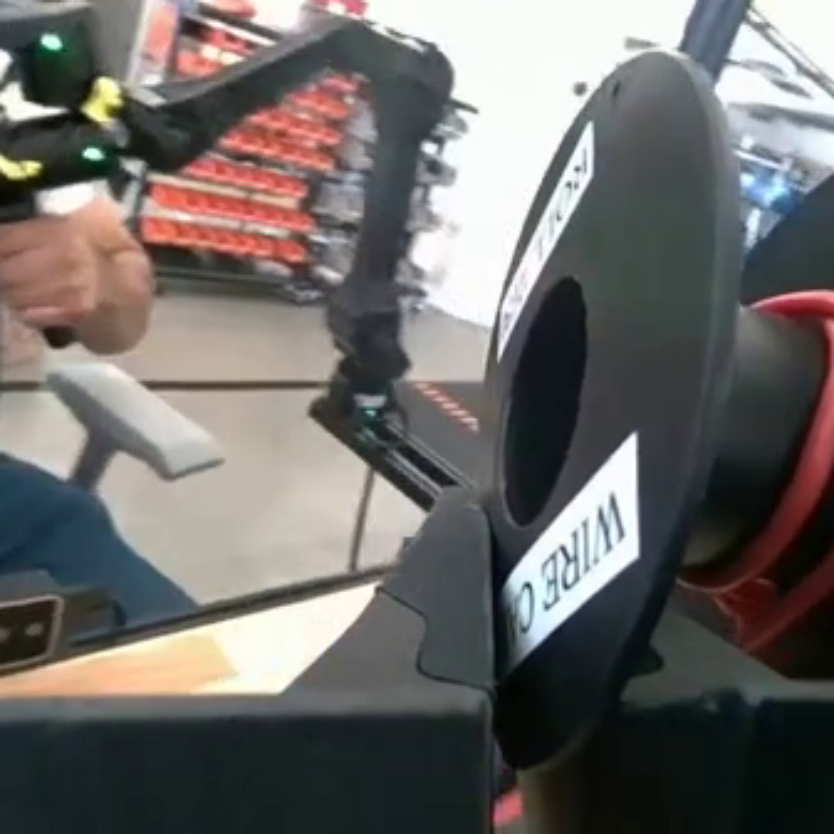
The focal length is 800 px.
A puck slides from the small white label at (585,548) horizontally toward the right border of the image. Will it go over the image's central vertical line? Format: JSON
Answer:
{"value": "no"}
To drag the small white label at (585,548) toward the centre of the photo, which way should it be pulled, left or right? Format: JSON
Answer:
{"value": "left"}
